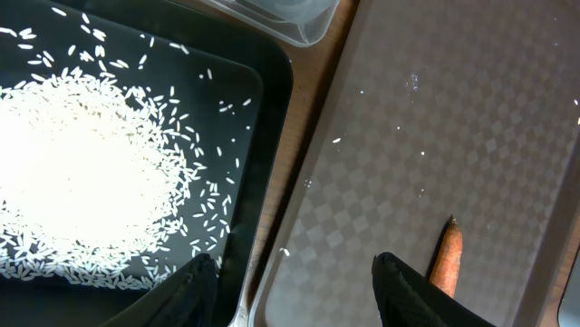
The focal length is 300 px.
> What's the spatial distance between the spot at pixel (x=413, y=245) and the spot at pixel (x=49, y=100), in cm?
28.9 centimetres
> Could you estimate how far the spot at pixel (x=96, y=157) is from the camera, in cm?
18.3 centimetres
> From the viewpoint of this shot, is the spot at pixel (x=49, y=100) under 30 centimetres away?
Yes
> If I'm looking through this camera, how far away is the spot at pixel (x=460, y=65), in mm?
257 millimetres
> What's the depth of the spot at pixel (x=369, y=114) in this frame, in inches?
9.3 inches
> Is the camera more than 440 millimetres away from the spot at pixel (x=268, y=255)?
No
